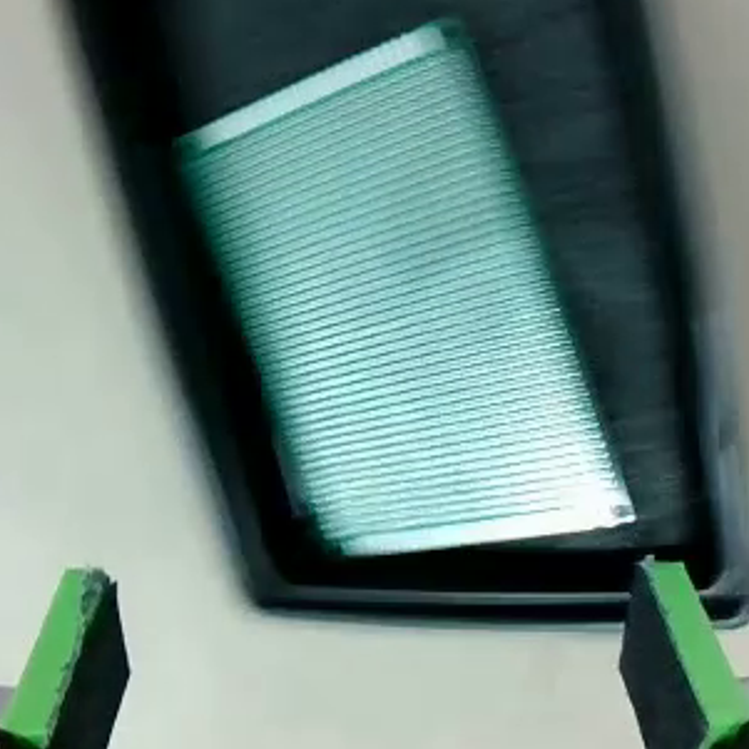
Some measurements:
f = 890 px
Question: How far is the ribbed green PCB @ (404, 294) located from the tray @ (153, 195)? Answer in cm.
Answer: 6.8 centimeters

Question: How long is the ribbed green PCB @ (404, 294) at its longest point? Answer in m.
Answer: 0.121 meters

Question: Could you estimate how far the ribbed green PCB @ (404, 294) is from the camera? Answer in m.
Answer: 0.211 meters

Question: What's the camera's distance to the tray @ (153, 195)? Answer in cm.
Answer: 21.9 centimeters

